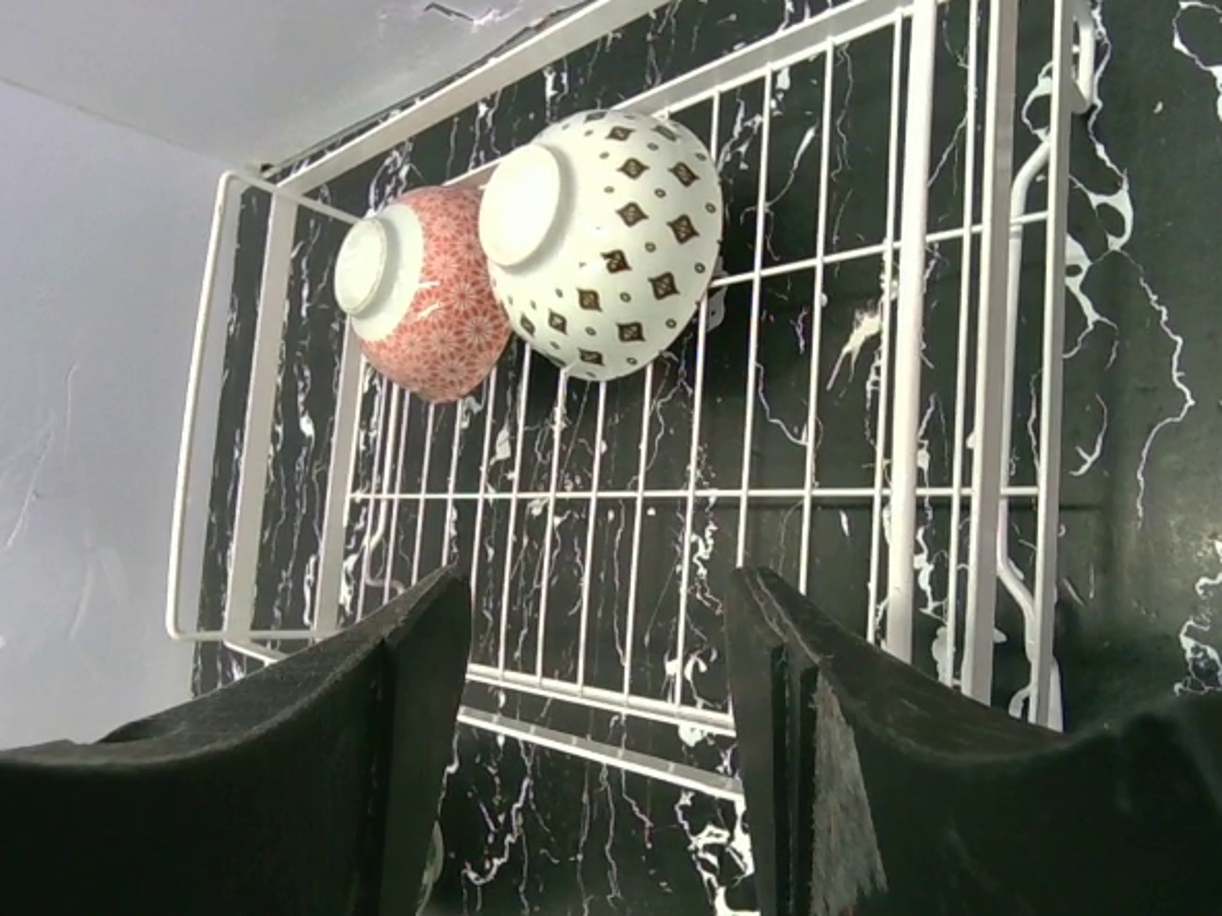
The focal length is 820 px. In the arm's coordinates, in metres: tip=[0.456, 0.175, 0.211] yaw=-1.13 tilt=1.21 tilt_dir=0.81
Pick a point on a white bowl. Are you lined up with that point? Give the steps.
White bowl: at (602, 214)
Spot straight below the gripper: (978, 607)
Offset right in the picture ~ -0.092 m
Offset up in the picture ~ 0.145 m
Picture right, in the arm's axes = (cos(yaw), sin(yaw)) = (cos(-1.13), sin(-1.13)) = (0.427, -0.904)
Picture up, in the arm's axes = (-sin(yaw), cos(yaw)) = (0.904, 0.427)
Move = offset right * picture right + offset up * picture up = -0.092 * (0.427, -0.904) + 0.145 * (0.904, 0.427) = (0.092, 0.145) m
New position = tip + move = (0.456, 0.175) + (0.092, 0.145) = (0.548, 0.320) m
Distance to move = sqrt(0.092**2 + 0.145**2) = 0.172 m
Lined up (within 0.02 m)? 0.172 >= 0.02, so no
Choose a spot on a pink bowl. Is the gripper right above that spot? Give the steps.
Pink bowl: at (418, 300)
Spot straight below the gripper: (978, 607)
Offset right in the picture ~ -0.216 m
Offset up in the picture ~ 0.147 m
Picture right, in the arm's axes = (cos(yaw), sin(yaw)) = (cos(-1.13), sin(-1.13)) = (0.427, -0.904)
Picture up, in the arm's axes = (-sin(yaw), cos(yaw)) = (0.904, 0.427)
Move = offset right * picture right + offset up * picture up = -0.216 * (0.427, -0.904) + 0.147 * (0.904, 0.427) = (0.041, 0.258) m
New position = tip + move = (0.456, 0.175) + (0.041, 0.258) = (0.497, 0.433) m
Distance to move = sqrt(0.041**2 + 0.258**2) = 0.261 m
Lined up (within 0.02 m)? 0.261 >= 0.02, so no
